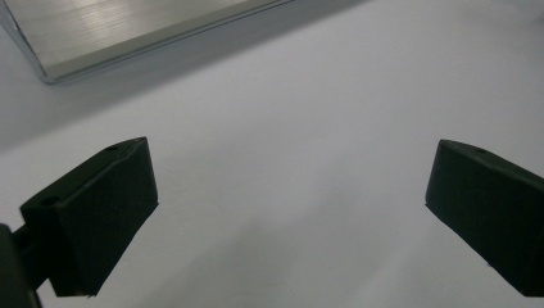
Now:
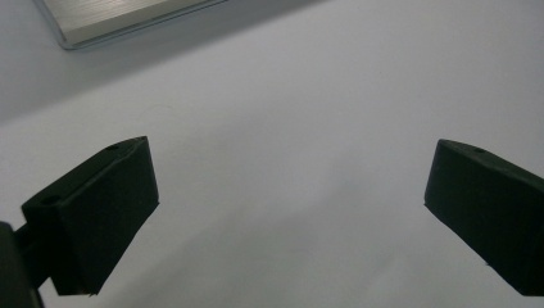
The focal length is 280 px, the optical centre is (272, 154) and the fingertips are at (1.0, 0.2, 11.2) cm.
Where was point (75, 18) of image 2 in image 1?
[56, 53]
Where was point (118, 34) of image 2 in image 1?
[100, 66]
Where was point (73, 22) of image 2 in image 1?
[55, 57]
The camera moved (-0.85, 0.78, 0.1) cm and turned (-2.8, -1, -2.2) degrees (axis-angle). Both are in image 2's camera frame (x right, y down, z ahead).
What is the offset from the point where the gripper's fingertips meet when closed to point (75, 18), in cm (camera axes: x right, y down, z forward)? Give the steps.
Same point in image 1: (56, 53)
Lens distortion: small
With the camera's turn undone = (56, 53) rotated by (2.8, 1, 2.2) degrees = (64, 30)
Parallax in y = 30 - 18 = 12 px
Pixels from centre = 30 - 154 = -124 px
Depth = (focal length * move down - pixels from centre * move ahead) / parallax = (280 * 0.78 - (-124) * 0.1) / 12 = (218.4 - (-12.4)) / 12 = 230.8 / 12 = 19.2 cm
Right of the camera: about -13.7 cm
Down from the camera: about -9.4 cm
From the fingertips = (right, down, depth) - fingertips = (-13.7, -9.4, 19.2) - (1.0, 0.2, 11.2) = (-14.7, -9.6, 8.0) cm
Between the fingers? no
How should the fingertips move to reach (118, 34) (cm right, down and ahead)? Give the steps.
Same point in image 1: (100, 66)
Lens distortion: small
With the camera's turn undone = (100, 66) rotated by (2.8, 1, 2.2) degrees = (108, 45)
Parallax in y = 45 - 34 = 11 px
Pixels from centre = 45 - 154 = -109 px
Depth = (focal length * move down - pixels from centre * move ahead) / parallax = (280 * 0.78 - (-109) * 0.1) / 11 = (218.4 - (-10.9)) / 11 = 229.3 / 11 = 20.8 cm
Right of the camera: about -11.6 cm
Down from the camera: about -9.1 cm
From the fingertips = (right, down, depth) - fingertips = (-11.6, -9.1, 20.8) - (1.0, 0.2, 11.2) = (-12.6, -9.3, 9.6) cm
Between the fingers? no
